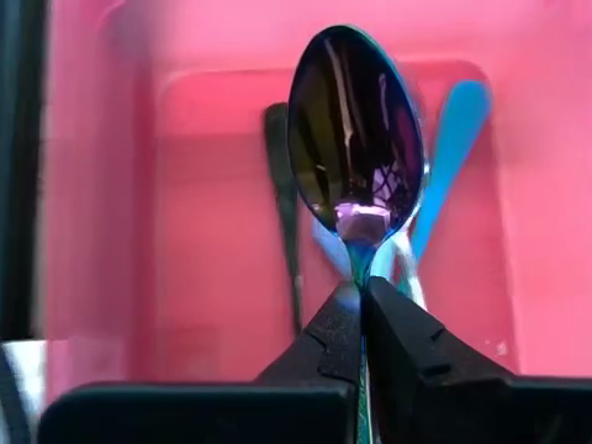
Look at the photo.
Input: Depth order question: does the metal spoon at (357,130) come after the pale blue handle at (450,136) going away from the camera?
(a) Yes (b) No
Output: (b)
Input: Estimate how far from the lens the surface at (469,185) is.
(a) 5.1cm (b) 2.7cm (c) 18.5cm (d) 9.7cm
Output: (c)
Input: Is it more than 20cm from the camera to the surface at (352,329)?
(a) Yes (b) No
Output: (b)
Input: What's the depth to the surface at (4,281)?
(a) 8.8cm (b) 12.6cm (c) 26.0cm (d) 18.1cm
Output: (d)
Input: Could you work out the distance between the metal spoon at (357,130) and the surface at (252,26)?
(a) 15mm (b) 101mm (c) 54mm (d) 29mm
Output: (b)
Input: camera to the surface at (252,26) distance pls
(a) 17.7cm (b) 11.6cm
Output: (a)
